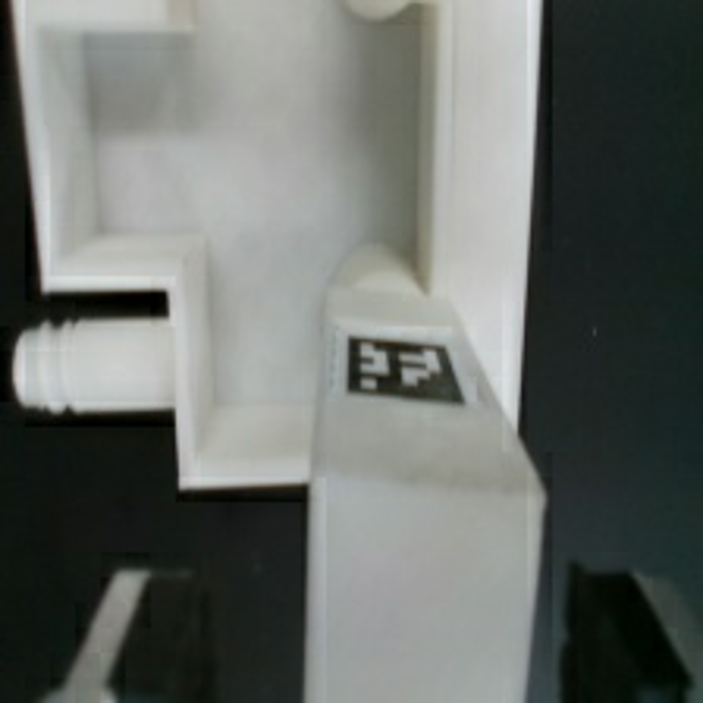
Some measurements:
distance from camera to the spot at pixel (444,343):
10.3cm.
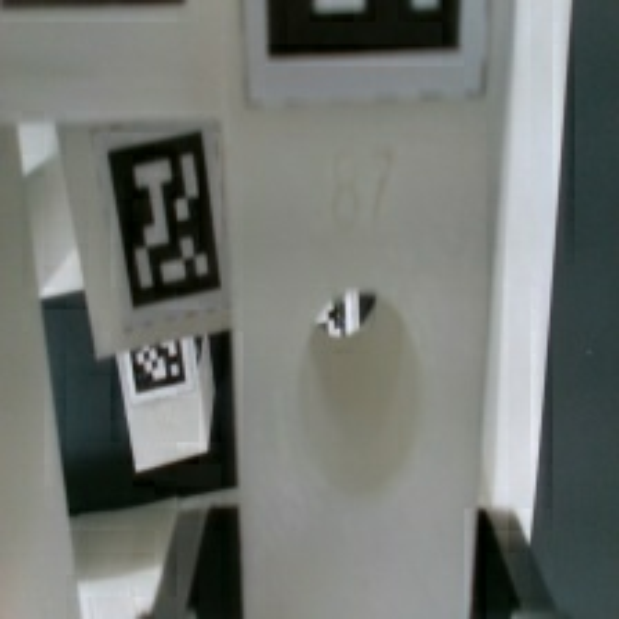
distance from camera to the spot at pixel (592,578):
24.9cm.
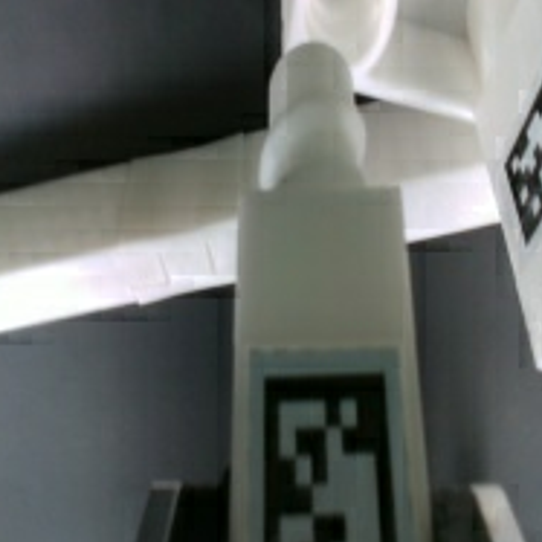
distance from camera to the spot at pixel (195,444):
32.5cm.
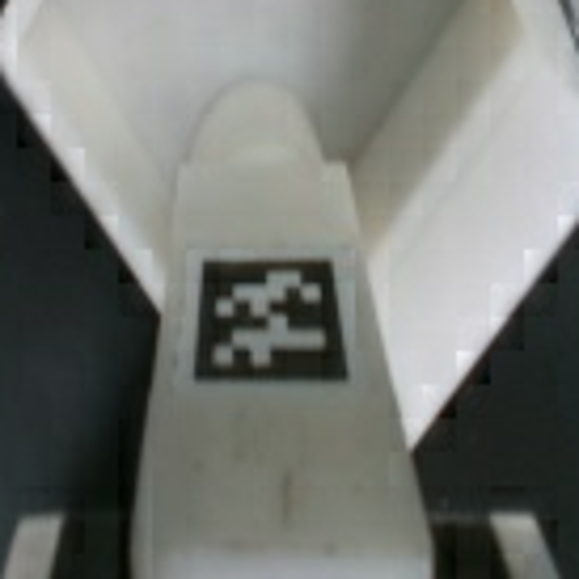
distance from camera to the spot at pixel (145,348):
16.1cm.
